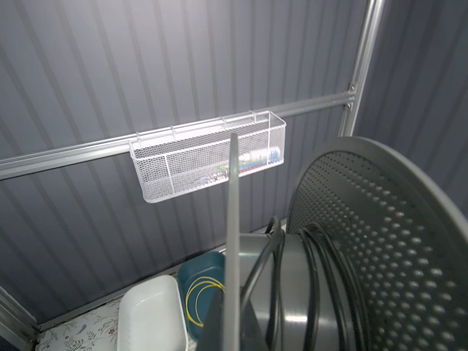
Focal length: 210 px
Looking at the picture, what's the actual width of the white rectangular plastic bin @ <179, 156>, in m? 0.165 meters.
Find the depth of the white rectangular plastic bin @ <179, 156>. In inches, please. 17.5 inches.
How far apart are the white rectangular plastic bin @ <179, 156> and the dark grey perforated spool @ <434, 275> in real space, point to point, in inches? 16.8 inches.
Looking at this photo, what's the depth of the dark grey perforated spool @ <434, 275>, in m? 0.062 meters.
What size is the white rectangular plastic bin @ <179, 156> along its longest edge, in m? 0.375 meters.
